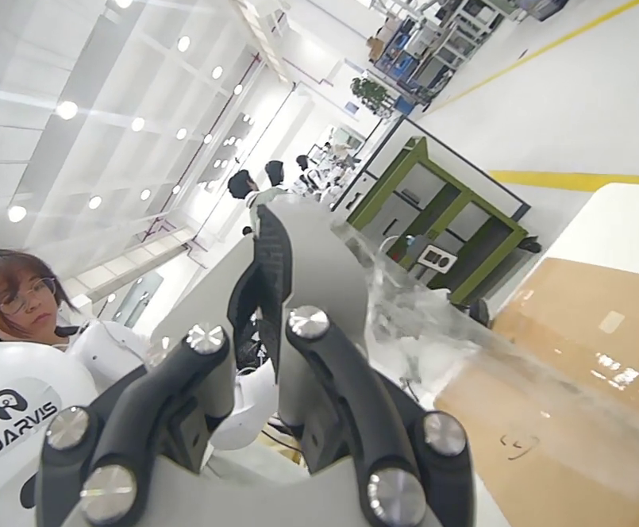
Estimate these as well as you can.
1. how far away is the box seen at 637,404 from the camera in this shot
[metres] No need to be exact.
I'd say 0.30 metres.
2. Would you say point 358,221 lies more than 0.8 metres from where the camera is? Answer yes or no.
yes
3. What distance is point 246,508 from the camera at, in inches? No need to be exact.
I'd say 2 inches.
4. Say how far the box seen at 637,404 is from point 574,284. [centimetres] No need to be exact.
About 16 centimetres apart.
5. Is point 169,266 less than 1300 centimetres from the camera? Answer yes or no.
yes
